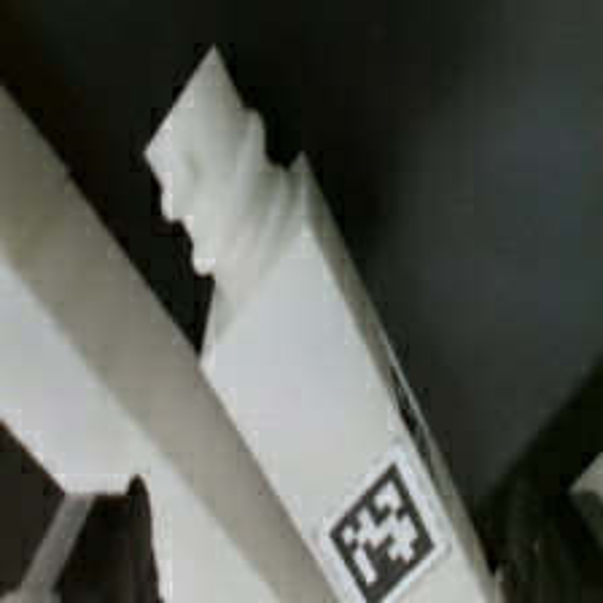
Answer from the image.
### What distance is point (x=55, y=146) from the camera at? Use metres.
approximately 0.109 m

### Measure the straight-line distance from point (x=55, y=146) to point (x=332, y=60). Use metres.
approximately 0.072 m

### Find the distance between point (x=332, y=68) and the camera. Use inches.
approximately 4.2 in

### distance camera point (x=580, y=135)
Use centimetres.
approximately 11.5 cm

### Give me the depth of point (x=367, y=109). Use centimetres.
approximately 11.0 cm

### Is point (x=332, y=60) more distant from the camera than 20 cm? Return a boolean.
false

